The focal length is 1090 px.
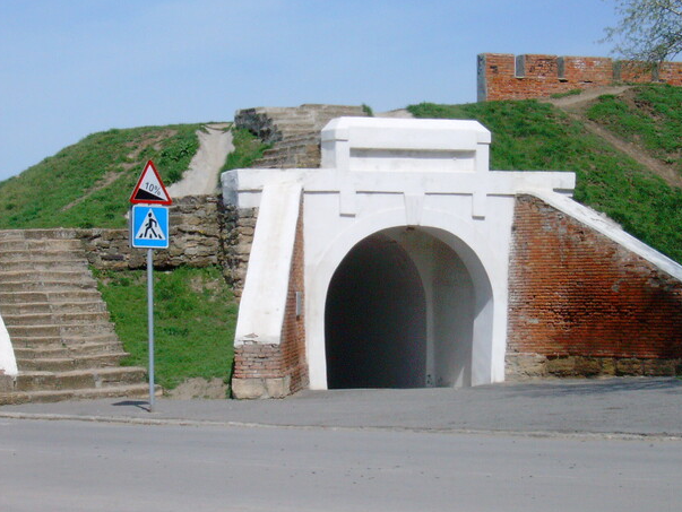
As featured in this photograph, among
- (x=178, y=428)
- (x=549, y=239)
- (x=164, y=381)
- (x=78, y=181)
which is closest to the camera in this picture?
(x=178, y=428)

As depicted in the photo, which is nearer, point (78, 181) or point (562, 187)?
point (562, 187)

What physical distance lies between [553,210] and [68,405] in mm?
9253

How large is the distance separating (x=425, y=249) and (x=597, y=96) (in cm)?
1190

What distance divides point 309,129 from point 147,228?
34.8 ft

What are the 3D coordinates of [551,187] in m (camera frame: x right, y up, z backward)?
(3.93, 1.29, -20.49)

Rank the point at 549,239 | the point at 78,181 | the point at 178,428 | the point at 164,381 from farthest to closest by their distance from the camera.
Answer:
the point at 78,181, the point at 549,239, the point at 164,381, the point at 178,428

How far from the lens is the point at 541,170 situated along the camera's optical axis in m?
25.2

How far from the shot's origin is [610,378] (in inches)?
734

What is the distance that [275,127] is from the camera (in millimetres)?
25751

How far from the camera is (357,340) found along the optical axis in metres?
26.3

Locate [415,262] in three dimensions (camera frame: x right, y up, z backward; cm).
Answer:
(152, -14, -2234)

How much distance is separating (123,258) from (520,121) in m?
12.1

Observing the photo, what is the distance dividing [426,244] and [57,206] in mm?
8596

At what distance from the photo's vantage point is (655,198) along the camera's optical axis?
80.5 feet

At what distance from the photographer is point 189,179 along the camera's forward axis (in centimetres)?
2530

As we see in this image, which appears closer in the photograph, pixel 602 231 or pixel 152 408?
pixel 152 408

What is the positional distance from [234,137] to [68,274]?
8.43 meters

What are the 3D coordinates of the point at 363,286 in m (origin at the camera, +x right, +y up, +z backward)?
(0.53, -0.72, -25.68)

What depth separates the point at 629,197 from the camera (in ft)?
80.0

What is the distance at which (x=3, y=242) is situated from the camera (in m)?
19.9

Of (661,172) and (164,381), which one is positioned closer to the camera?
(164,381)

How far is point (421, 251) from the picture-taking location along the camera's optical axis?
73.3 ft
